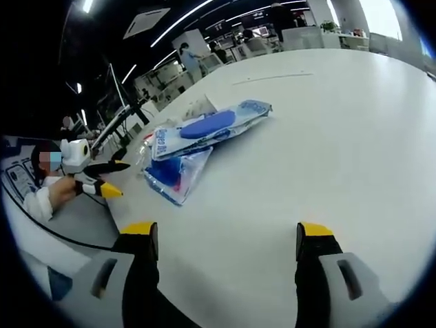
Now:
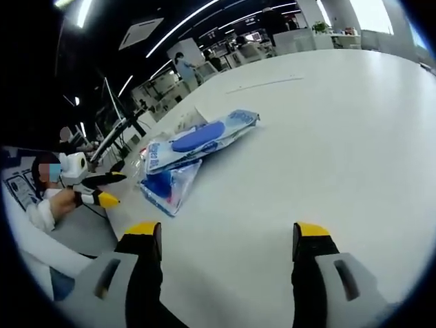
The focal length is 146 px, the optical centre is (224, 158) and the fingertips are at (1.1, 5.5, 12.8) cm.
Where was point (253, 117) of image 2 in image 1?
[266, 108]
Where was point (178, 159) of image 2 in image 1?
[188, 145]
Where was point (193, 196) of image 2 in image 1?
[202, 184]
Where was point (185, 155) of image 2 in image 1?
[196, 141]
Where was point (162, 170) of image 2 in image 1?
[171, 156]
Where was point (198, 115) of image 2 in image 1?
[207, 103]
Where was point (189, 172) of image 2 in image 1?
[199, 159]
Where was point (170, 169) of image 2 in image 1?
[180, 155]
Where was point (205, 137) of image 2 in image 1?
[215, 124]
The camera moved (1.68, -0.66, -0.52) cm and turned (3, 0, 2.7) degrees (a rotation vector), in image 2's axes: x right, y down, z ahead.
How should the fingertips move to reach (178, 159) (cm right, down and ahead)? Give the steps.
Same point in image 1: (188, 145)
Lens distortion: small
Without the rotation = (188, 145) rotated by (-3, 0, -2.7) degrees = (188, 154)
Shift in x = 188 - 178 = 10 px
Pixels from centre = 188 - 224 = -36 px
Depth = (focal length × move right - pixels from centre × move ahead) / shift = (146 × 1.68 - (-36) × (-0.52)) / 10 = (245.28 - 18.72) / 10 = 226.56 / 10 = 22.7 cm
Right of the camera ≈ -7.4 cm
Down from the camera ≈ 0.0 cm
Offset = (right, down, depth) - fingertips = (-7.4, 0.0, 22.7) - (1.1, 5.5, 12.8) = (-8.5, -5.5, 9.9) cm
Is that point where the fingertips would close? no
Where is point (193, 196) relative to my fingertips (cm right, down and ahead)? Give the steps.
Same point in image 1: (202, 184)
Lens distortion: too large to triangulate
Depth by eye ≈ 21.1 cm
Right of the camera ≈ -4.7 cm
Down from the camera ≈ 5.6 cm
Offset = (right, down, depth) - fingertips = (-4.7, 5.6, 21.1) - (1.1, 5.5, 12.8) = (-5.8, 0.1, 8.3) cm
Is that point where the fingertips would close? no
